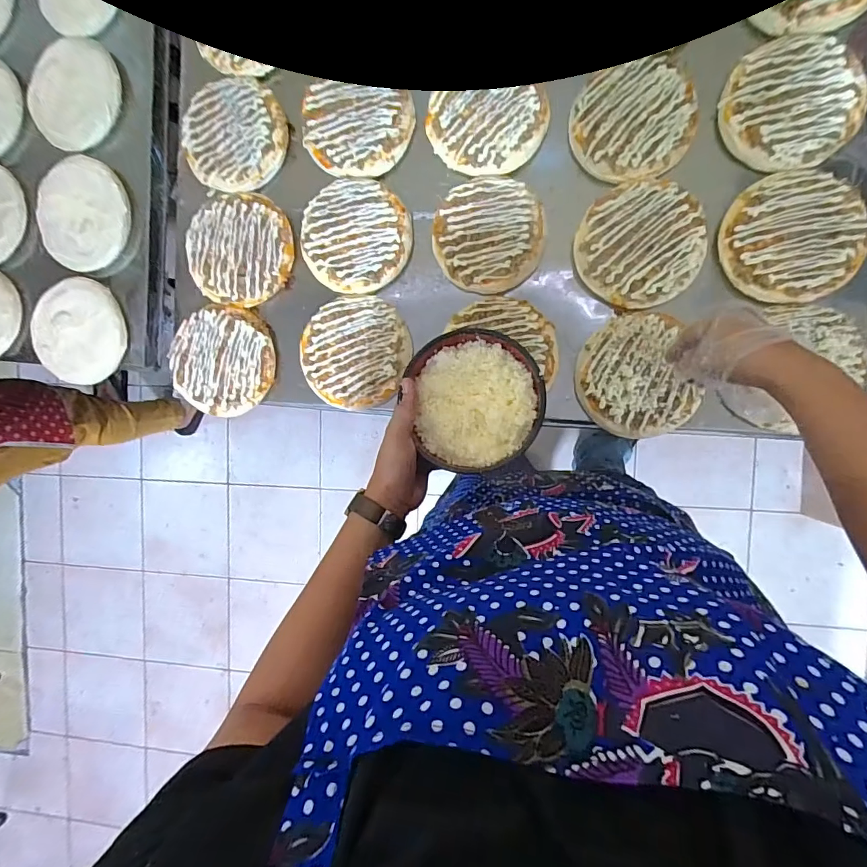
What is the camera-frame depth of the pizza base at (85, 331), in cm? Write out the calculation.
Edge pixels: (79, 276), (79, 385)
Real size parallel to the image plane ~ 16.6 cm
Size in pixels = 385 - 276 = 109 px
Focal length ~ 460 px
Distance = focal length * real size / size in pixels = 460 * 16.6 / 109 = 70.1 cm
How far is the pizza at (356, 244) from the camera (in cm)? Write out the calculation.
Edge pixels: (356, 179), (356, 295)
Real size parallel to the image plane ~ 15.5 cm
Size in pixels = 295 - 179 = 116 px
Distance = focal length * real size / size in pixels = 460 * 15.5 / 116 = 61.5 cm
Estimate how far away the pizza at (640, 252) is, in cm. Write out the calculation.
Edge pixels: (572, 244), (708, 244)
Real size parallel to the image plane ~ 16.7 cm
Size in pixels = 708 - 572 = 136 px
Distance = focal length * real size / size in pixels = 460 * 16.7 / 136 = 56.5 cm
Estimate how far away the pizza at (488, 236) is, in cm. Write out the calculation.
Edge pixels: (488, 177), (488, 295)
Real size parallel to the image plane ~ 15.2 cm
Size in pixels = 295 - 177 = 118 px
Distance = focal length * real size / size in pixels = 460 * 15.2 / 118 = 59.3 cm
